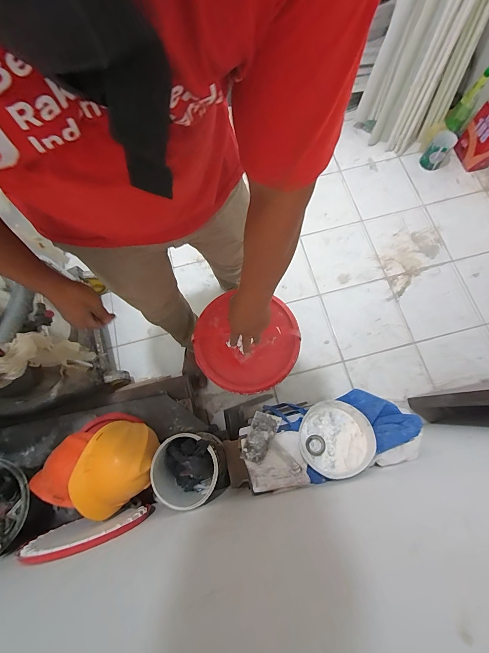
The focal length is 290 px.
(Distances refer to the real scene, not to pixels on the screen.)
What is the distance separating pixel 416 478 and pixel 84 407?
1.076 metres

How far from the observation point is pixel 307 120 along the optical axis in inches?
9.23

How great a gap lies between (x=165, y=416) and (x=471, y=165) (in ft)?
5.999

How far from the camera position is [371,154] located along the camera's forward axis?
1.500 metres

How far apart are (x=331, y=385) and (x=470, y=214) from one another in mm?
1102

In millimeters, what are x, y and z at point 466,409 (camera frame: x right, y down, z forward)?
(721, 269, 945)

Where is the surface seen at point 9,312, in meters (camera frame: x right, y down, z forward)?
(-0.571, -0.034, 0.706)

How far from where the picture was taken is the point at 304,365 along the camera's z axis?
1222 mm

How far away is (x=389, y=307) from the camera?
125.9 centimetres

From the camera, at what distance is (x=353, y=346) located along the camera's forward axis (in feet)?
4.013

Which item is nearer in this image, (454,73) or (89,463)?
(89,463)

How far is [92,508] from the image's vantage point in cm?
74.1

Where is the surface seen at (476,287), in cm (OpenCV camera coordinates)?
(101.7, -16.9, 127.1)

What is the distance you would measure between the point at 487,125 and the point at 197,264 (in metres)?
1.453

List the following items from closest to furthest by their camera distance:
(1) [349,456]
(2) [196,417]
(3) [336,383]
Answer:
1. (1) [349,456]
2. (2) [196,417]
3. (3) [336,383]

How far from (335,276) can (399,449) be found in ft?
2.565

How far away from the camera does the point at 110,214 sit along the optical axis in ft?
1.263

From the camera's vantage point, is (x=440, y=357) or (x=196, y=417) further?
(x=440, y=357)

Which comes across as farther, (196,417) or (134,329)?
(134,329)

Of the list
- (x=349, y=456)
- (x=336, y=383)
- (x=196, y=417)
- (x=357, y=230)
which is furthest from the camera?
(x=357, y=230)

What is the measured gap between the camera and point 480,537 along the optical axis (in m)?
0.580

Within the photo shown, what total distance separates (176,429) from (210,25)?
40.69 inches

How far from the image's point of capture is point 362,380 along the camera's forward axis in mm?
1170
